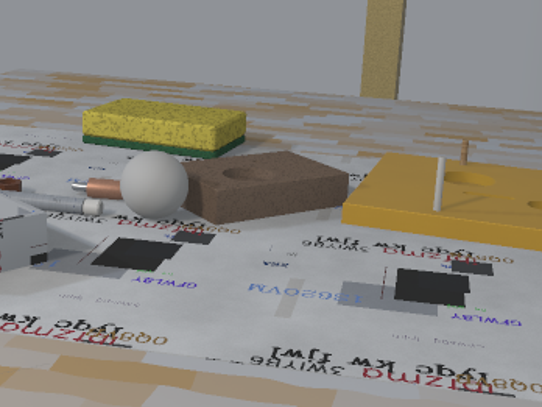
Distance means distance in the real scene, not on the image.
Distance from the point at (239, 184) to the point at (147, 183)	5.7 centimetres
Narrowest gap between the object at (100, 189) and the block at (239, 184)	1.9 centimetres
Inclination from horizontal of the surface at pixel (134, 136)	88 degrees
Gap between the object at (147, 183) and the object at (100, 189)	1.6 centimetres
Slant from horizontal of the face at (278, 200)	90 degrees
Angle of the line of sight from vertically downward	74 degrees
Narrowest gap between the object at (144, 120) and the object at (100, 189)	12.0 centimetres
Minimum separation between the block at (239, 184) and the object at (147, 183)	0.5 centimetres
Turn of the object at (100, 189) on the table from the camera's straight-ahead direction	83 degrees
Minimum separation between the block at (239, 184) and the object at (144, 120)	6.9 centimetres
